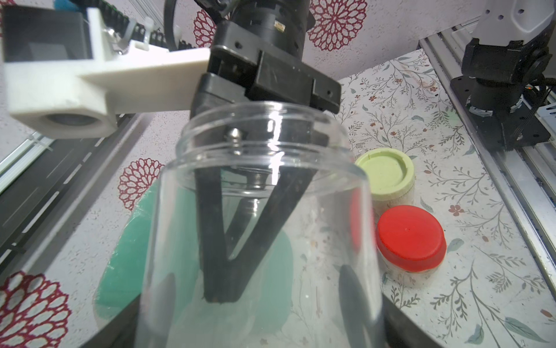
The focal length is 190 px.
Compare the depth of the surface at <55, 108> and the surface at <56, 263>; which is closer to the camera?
surface at <55, 108>
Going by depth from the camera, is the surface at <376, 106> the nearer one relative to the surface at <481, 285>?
no
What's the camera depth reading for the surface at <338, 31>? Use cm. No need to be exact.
61
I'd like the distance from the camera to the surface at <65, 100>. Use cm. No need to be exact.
9
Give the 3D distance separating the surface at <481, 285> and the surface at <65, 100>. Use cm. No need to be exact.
47
